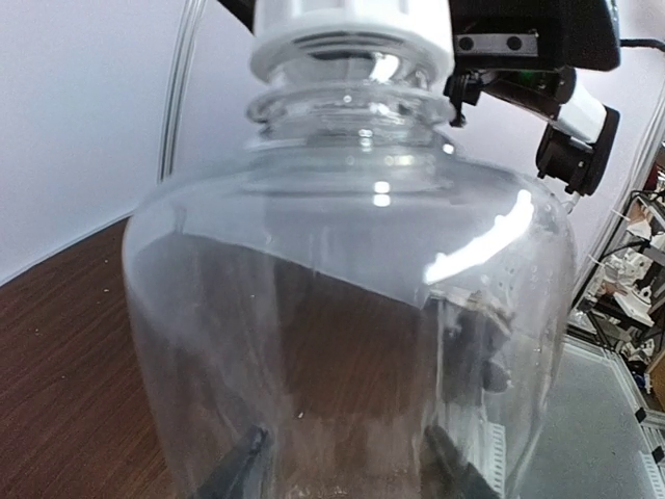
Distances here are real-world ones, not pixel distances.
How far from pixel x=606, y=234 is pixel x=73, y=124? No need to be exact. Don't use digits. one hundred six centimetres
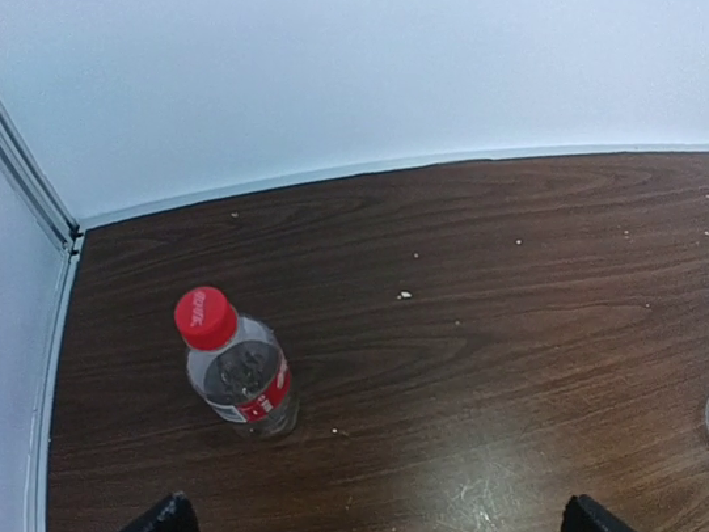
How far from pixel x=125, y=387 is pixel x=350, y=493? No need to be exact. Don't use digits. twenty-three centimetres
